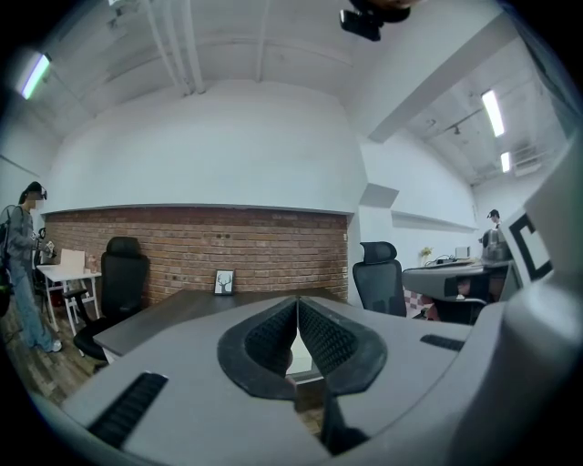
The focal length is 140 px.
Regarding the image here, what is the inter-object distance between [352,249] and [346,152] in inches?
37.24

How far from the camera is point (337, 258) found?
1196 mm

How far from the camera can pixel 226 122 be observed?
97.0cm

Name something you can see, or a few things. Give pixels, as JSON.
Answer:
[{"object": "table", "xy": [173, 309]}, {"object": "person", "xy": [25, 265]}]

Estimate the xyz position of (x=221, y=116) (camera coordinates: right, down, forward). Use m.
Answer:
(-0.679, -1.088, 0.967)

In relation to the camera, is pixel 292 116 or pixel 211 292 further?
pixel 292 116

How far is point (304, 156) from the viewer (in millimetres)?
1084

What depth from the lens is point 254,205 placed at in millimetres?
954

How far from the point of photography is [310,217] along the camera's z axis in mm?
1183

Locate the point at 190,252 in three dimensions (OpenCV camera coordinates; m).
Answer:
(-0.819, 0.165, 0.930)

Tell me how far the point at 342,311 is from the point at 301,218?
1.10 metres

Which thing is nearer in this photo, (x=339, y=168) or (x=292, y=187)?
(x=292, y=187)

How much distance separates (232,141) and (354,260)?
145.4 centimetres

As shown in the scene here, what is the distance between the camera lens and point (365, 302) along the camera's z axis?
754 millimetres

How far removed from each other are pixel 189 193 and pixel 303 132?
1110mm

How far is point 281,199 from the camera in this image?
1001mm

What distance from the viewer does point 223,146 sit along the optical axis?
0.94 metres

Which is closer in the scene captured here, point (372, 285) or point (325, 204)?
point (372, 285)
